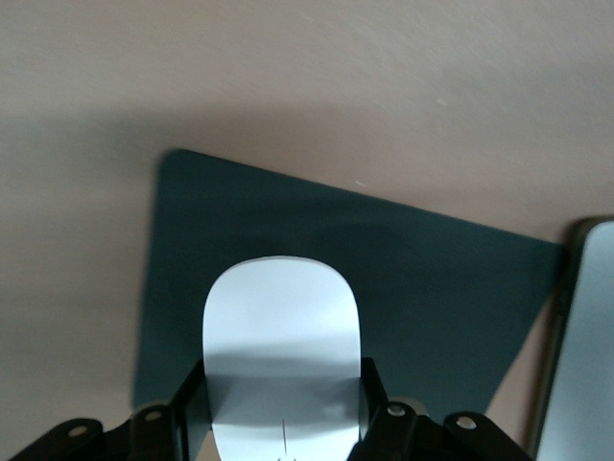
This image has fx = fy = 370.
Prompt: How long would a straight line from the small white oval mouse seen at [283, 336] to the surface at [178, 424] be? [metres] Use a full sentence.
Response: The 3D distance between the small white oval mouse seen at [283, 336] and the surface at [178, 424] comes to 0.04 meters.

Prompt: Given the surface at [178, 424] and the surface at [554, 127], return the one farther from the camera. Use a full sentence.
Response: Measured from the camera, the farther of the surface at [178, 424] and the surface at [554, 127] is the surface at [554, 127].

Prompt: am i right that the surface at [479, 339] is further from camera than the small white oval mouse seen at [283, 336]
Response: yes

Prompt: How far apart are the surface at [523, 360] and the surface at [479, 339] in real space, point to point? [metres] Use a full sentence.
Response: In the real scene, the surface at [523, 360] and the surface at [479, 339] are separated by 0.03 meters, point to point.

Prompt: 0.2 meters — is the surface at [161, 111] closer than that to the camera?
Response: yes

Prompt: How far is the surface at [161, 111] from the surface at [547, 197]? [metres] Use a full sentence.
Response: The distance separating the surface at [161, 111] and the surface at [547, 197] is roughly 0.18 meters.

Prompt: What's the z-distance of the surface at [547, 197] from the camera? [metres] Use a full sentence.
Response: The distance between the lens and the surface at [547, 197] is 0.18 meters.

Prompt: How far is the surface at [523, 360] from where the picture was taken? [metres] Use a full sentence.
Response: From the viewpoint of this photo, the surface at [523, 360] is 0.21 meters away.

